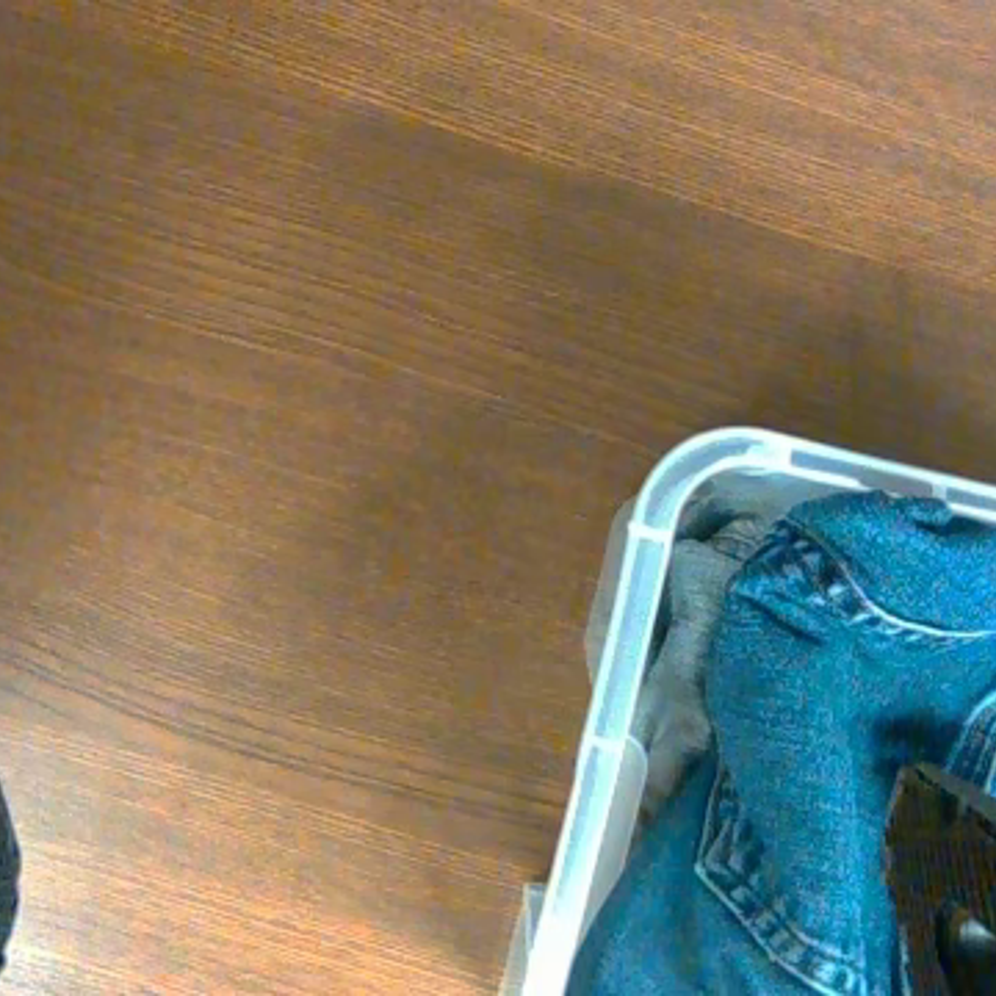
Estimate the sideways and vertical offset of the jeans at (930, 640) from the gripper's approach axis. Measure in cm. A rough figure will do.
13 cm right, 7 cm down
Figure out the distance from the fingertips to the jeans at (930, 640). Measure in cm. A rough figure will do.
20 cm
